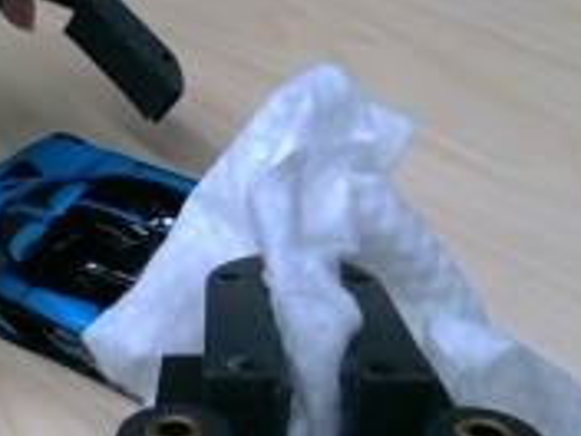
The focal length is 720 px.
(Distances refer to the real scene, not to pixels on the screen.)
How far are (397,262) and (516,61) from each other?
19.7 cm

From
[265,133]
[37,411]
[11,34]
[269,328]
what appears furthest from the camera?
[11,34]

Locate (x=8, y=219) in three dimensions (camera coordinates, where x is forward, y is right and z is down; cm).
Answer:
(21.2, -8.7, 0.0)

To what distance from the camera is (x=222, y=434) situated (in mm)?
65

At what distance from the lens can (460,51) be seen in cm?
28.8

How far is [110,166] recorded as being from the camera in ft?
0.74

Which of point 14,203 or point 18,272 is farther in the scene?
point 14,203

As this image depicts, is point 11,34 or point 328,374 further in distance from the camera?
point 11,34

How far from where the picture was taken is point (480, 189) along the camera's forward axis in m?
0.23

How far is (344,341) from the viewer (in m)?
0.08

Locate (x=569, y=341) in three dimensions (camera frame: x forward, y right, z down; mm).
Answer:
(193, 72, 32)

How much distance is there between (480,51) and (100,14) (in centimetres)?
15.0

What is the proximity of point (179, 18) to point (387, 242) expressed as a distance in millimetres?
252

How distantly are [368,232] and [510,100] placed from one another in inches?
7.01

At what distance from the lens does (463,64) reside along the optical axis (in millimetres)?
282

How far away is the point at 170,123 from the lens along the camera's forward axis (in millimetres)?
275

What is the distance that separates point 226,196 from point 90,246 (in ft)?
0.36

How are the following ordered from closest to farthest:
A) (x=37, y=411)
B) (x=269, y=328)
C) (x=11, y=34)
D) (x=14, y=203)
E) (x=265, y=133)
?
(x=269, y=328) → (x=265, y=133) → (x=37, y=411) → (x=14, y=203) → (x=11, y=34)

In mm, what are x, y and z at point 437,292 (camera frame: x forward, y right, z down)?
(111, 22, 11)

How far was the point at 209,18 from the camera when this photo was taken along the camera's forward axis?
326mm

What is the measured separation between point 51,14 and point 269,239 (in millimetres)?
292

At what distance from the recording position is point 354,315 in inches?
3.42

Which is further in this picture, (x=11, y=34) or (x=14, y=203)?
(x=11, y=34)
